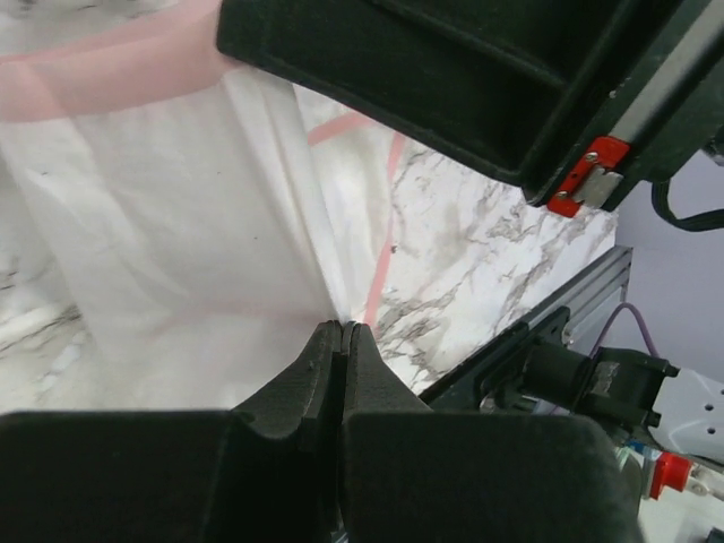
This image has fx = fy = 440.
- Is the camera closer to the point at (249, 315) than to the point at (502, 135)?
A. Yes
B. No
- B. No
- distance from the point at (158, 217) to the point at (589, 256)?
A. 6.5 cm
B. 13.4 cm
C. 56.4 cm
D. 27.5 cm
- C. 56.4 cm
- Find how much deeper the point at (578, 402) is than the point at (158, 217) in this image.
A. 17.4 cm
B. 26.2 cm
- B. 26.2 cm
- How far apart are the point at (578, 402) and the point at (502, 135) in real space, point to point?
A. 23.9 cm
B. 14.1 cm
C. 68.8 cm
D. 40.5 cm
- D. 40.5 cm
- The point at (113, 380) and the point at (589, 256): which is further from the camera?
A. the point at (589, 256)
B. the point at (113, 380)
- A. the point at (589, 256)
